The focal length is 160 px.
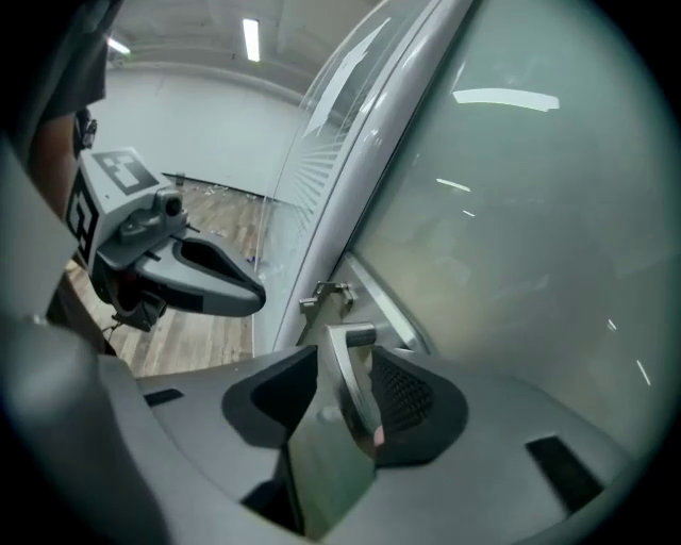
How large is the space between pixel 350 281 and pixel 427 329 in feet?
0.372

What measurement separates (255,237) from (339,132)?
6.780 feet

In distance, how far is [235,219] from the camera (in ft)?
7.183

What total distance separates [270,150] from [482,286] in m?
4.151

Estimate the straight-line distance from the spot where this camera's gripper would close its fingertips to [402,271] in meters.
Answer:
0.102

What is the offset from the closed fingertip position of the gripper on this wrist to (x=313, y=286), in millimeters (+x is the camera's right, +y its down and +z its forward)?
(-43, -24, 167)

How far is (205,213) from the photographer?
204.8 centimetres

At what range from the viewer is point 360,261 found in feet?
0.723

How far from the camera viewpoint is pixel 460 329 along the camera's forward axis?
104mm

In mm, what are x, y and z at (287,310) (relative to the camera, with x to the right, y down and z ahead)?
(-111, 82, 311)

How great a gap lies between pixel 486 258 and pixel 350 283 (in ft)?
0.506

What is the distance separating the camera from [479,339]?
0.090 m

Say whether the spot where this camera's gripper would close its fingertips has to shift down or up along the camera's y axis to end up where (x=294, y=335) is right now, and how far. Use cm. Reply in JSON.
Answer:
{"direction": "down", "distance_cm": 9.0}

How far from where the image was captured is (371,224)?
0.209 metres

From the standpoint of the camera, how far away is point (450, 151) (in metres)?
0.120

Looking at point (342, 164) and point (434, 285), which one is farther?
point (342, 164)

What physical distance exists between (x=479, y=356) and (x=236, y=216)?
117.08 inches

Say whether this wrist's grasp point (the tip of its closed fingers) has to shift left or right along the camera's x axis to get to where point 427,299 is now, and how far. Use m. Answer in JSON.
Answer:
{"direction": "right", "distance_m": 0.083}

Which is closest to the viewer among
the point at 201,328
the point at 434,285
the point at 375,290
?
the point at 434,285

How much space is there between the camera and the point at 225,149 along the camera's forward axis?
255.4cm

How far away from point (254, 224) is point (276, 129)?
2339mm

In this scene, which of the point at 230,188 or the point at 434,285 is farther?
the point at 230,188

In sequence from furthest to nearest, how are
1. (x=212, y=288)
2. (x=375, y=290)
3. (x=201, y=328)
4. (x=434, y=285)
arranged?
(x=201, y=328) → (x=375, y=290) → (x=434, y=285) → (x=212, y=288)

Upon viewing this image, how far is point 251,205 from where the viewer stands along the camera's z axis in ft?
8.906

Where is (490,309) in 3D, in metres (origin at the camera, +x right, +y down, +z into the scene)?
(0.104, 0.028, 0.088)

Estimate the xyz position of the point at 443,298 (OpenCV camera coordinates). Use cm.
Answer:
(8.4, 2.4, 12.1)

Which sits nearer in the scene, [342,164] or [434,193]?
[434,193]
